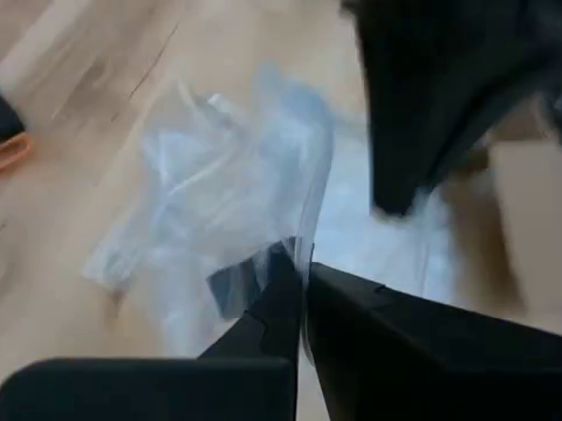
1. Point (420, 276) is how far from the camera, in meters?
Approximately 0.315 m.
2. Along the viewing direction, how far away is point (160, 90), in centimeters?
Approximately 27.2 cm.
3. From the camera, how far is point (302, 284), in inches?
Approximately 3.5 in.
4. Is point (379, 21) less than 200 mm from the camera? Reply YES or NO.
YES.
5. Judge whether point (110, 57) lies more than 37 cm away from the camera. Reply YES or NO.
NO.
